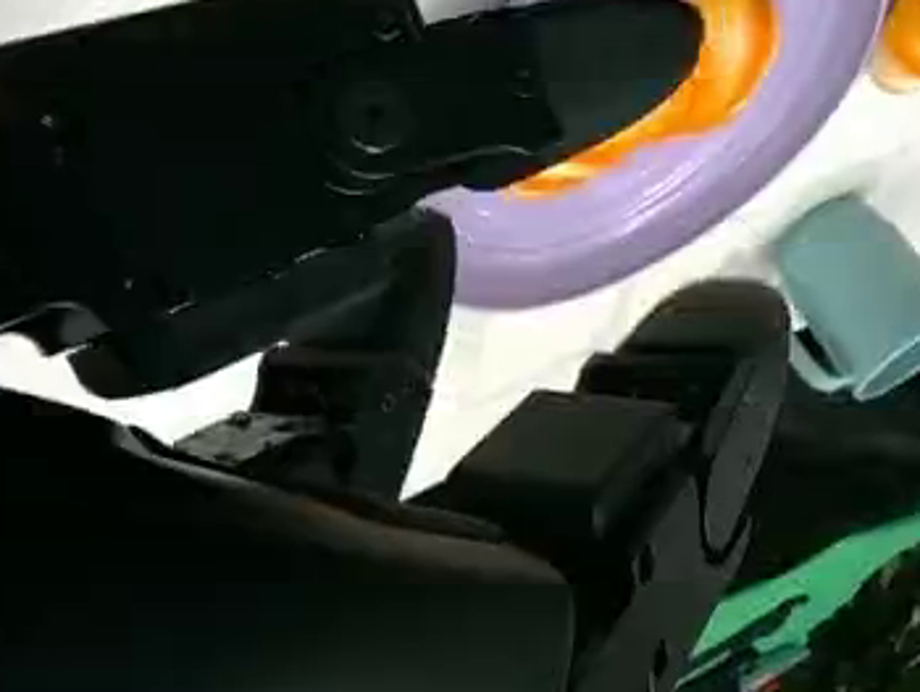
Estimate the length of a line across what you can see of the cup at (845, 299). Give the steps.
Physical size ≈ 11.0 cm
Edge pixels: (784, 231), (913, 374)
Size in the image = sqrt((913 - 784)^2 + (374 - 231)^2) = 193 px
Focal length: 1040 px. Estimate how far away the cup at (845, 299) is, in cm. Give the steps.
Distance = focal length * physical size / size in the image = 1040 * 11.0 / 193 = 59.3 cm
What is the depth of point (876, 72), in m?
0.445
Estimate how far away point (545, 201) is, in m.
0.399
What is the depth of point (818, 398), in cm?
112.7
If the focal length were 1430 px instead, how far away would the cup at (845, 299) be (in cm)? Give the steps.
Distance = focal length * physical size / size in the image = 1430 * 11.0 / 193 = 81.5 cm
